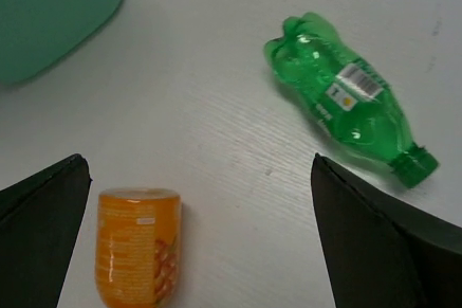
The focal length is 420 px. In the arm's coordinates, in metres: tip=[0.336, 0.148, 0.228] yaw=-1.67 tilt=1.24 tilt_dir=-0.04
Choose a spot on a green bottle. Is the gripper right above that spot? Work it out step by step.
Green bottle: pixel (347, 96)
Going straight down, the gripper lands at: (254, 225)
Gap right in the picture ≈ 0.076 m
Gap up in the picture ≈ 0.085 m
Picture right, in the arm's axes = (cos(yaw), sin(yaw)) = (cos(-1.67), sin(-1.67)) = (-0.099, -0.995)
Picture up, in the arm's axes = (-sin(yaw), cos(yaw)) = (0.995, -0.099)
Move = gap right × picture right + gap up × picture up = 0.076 × (-0.099, -0.995) + 0.085 × (0.995, -0.099) = (0.077, -0.084) m
Target = tip + move = (0.336, 0.148) + (0.077, -0.084) = (0.413, 0.064) m
Distance to move = √(0.077² + (-0.084)²) = 0.114 m
Lined up (within 0.02 m)? 0.114 ≥ 0.02, so no
